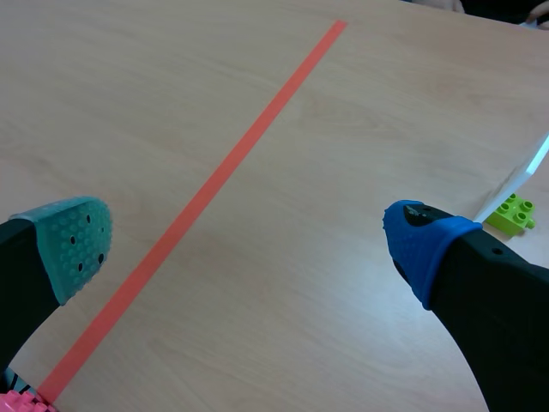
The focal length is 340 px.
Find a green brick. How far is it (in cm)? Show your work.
Location: (511, 216)
Edges: (504, 233), (523, 199)
Span in pixels = sqrt((523 - 504)^2 + (233 - 199)^2) = 39 px
Actual span: about 3.9 cm
Distance from the camera = focal length * actual span / span in pixels = 340 * 3.9 / 39 = 34.0 cm
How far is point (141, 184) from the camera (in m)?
0.392
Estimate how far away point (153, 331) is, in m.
0.303
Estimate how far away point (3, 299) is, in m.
0.073
